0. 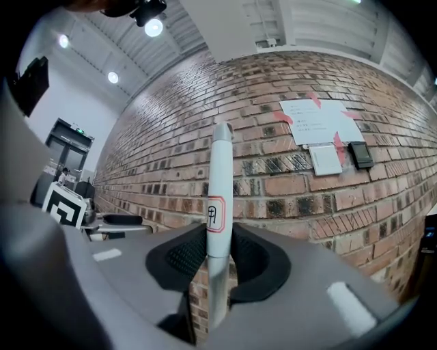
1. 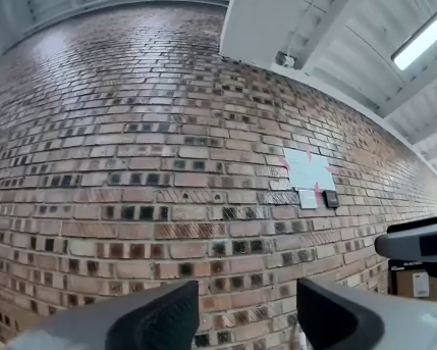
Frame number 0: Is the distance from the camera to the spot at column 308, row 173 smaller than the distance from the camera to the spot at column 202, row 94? yes
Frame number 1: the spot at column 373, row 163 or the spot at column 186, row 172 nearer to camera That's the spot at column 186, row 172.
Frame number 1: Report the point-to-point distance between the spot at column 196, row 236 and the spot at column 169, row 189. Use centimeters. It comes to 19.0 centimetres.
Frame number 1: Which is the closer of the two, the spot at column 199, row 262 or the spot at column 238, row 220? The spot at column 199, row 262, by the look of it.
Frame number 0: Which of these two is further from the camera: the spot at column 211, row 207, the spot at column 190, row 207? My answer is the spot at column 190, row 207.
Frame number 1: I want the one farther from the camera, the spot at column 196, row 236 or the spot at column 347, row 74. Looks like the spot at column 347, row 74.
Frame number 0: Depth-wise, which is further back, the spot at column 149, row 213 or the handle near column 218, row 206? The spot at column 149, row 213 is further away.
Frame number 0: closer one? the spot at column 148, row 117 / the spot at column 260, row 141 Going with the spot at column 260, row 141.
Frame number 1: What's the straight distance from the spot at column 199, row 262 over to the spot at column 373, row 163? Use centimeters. Looks like 138.2 centimetres.
